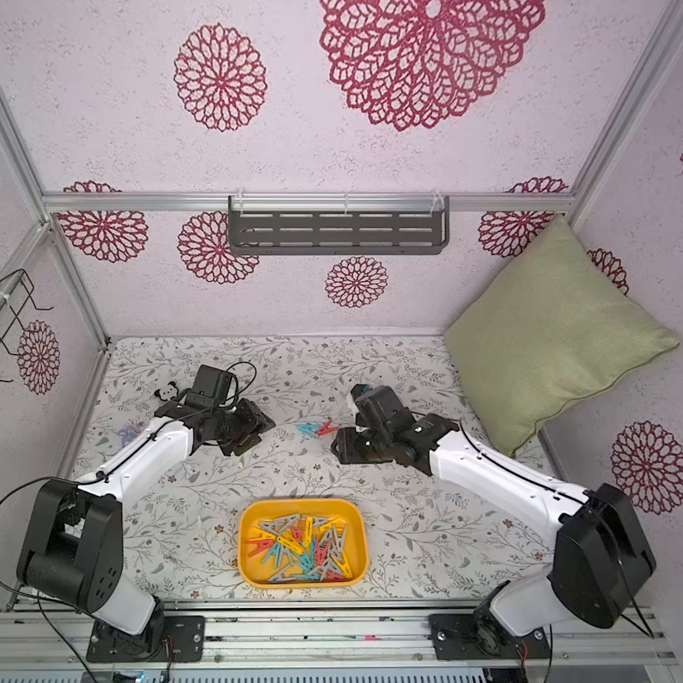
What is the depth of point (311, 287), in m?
1.16
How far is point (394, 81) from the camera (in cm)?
79.0
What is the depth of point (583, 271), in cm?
89.2
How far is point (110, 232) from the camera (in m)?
1.02
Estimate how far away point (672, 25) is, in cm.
70.7
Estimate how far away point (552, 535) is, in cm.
46.6
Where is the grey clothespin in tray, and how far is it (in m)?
(282, 577), 0.812 m
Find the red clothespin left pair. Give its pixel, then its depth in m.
(262, 545), 0.847 m
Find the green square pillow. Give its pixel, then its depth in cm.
(550, 336), 87.0 cm
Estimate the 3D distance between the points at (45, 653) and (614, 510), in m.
0.89
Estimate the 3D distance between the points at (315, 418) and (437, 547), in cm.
40.2
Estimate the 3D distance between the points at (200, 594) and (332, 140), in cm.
94.0
